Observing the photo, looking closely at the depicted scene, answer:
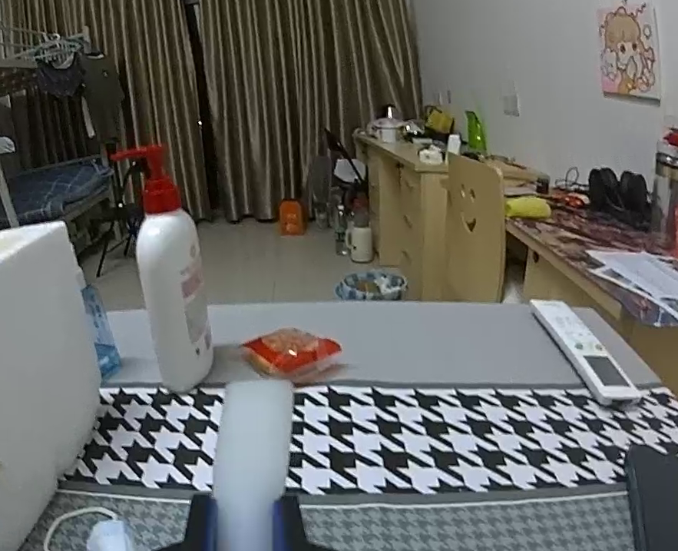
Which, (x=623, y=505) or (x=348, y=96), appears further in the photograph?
(x=348, y=96)

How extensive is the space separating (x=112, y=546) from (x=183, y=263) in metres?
0.211

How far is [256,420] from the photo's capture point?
129mm

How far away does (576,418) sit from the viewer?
0.341 meters

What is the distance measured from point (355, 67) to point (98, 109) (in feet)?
6.374

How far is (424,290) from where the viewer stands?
1865 millimetres

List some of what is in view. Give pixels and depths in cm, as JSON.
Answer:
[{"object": "white foam strip", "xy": [251, 479], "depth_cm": 11.3}]

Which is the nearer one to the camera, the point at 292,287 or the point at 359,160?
the point at 292,287

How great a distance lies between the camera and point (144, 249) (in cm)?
31.9

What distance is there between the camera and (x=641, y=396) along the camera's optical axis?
371 millimetres

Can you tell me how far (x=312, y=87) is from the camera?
3.497m

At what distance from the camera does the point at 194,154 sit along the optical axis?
11.733ft

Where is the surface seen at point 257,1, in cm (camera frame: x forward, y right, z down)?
(320.5, -49.0, -218.1)

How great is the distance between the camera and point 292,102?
3534mm

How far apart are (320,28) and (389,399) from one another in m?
3.616

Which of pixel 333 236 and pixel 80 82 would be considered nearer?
pixel 80 82

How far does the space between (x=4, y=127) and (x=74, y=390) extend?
4.008 meters

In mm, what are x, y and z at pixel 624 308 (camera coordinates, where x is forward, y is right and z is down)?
(575, 404, 19)
